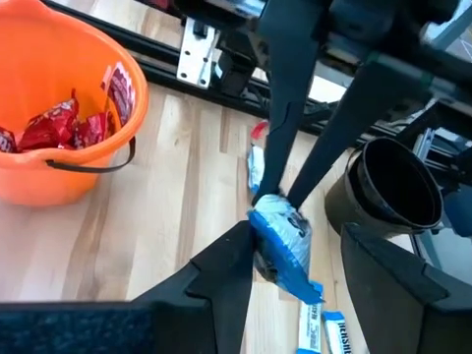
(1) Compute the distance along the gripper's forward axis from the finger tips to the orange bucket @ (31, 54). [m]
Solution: 0.227
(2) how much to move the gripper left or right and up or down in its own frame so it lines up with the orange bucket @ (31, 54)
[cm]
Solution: 23.8 to the left, then 6.5 up
